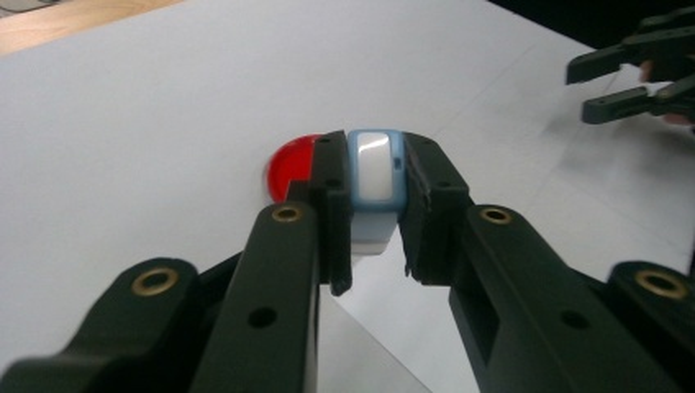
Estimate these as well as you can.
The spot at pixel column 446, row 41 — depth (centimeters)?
39.0 centimetres.
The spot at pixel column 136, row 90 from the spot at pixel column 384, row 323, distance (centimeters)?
25.4 centimetres.
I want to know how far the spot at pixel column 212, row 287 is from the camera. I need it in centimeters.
7.3 centimetres.
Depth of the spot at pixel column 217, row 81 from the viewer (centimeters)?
29.7 centimetres.
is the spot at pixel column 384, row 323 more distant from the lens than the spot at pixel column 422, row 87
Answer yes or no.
No.
